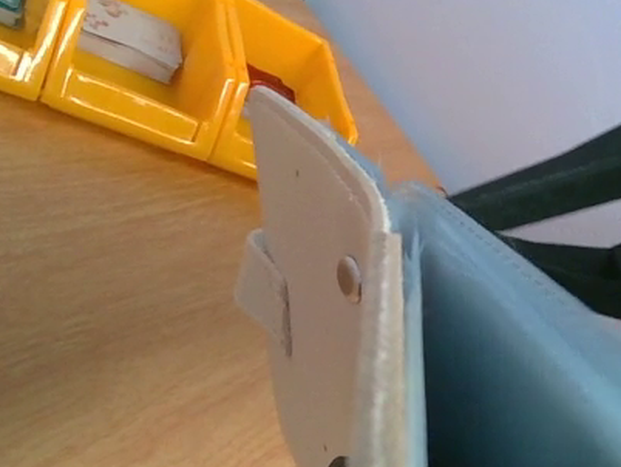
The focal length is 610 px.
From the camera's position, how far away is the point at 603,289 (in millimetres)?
151

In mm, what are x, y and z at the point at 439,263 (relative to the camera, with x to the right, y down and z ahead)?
(19, 5, 89)

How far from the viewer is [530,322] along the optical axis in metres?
0.080

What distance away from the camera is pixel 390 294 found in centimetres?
7.8

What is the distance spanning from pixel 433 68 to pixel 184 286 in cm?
50.8

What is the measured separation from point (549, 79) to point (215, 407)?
0.555 meters

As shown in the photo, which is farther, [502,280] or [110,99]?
[110,99]

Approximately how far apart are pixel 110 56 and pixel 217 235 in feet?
0.587

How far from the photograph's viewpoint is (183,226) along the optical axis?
0.460 meters

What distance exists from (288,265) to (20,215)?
295 millimetres

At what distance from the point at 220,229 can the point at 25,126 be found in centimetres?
14.8

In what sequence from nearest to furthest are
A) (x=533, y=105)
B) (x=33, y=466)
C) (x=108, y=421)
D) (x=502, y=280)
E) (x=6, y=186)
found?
1. (x=502, y=280)
2. (x=33, y=466)
3. (x=108, y=421)
4. (x=6, y=186)
5. (x=533, y=105)

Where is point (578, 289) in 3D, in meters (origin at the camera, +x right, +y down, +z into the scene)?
(0.070, 0.015, 0.150)

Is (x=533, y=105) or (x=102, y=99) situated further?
(x=533, y=105)

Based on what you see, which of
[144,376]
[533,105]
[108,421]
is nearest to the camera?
[108,421]

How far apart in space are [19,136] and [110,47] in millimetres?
132

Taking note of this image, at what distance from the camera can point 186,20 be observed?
567mm

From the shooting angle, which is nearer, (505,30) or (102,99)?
(102,99)

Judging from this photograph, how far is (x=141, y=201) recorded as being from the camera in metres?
0.452

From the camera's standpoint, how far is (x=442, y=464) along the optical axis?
0.092 metres

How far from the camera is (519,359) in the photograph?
7.9cm

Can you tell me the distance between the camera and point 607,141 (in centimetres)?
13.0

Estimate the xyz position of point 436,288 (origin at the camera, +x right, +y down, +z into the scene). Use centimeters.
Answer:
(1.9, 0.8, 9.0)
